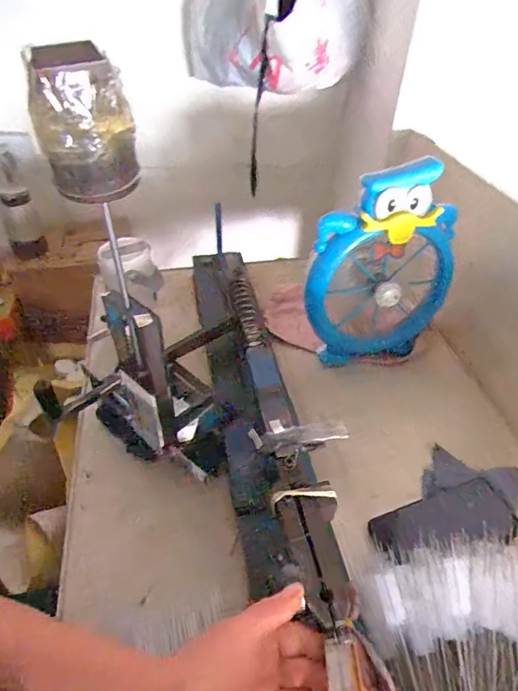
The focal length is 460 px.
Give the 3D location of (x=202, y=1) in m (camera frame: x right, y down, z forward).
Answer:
(-0.097, -0.585, 0.780)

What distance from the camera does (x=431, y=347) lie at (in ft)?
2.539

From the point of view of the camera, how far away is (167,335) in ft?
2.990

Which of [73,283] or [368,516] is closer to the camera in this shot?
[368,516]

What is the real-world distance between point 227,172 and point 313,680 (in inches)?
50.47

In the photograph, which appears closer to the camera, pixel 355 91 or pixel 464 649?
pixel 464 649

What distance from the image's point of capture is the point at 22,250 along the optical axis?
1.214 metres

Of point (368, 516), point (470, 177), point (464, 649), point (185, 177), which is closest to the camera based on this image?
point (464, 649)

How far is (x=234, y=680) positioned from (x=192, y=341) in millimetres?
463

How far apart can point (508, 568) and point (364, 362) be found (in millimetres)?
417

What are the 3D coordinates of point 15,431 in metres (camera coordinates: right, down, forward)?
(-0.363, 0.129, 0.683)

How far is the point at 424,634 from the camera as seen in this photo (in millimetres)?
401

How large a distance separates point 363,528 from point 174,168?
3.314 ft

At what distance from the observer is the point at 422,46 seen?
788mm

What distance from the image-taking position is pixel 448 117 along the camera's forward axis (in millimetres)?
981

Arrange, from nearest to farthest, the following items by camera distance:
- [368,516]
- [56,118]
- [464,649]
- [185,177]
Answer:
[56,118] → [464,649] → [368,516] → [185,177]

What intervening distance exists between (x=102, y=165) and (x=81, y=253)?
994mm

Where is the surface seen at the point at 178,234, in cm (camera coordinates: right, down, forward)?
(-25.9, -35.5, 147.1)

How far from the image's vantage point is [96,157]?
29.4 centimetres

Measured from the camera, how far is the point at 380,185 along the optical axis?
596 mm

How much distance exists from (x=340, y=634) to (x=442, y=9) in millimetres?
907

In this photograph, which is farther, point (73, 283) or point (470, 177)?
point (73, 283)

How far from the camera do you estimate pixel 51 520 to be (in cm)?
66.3
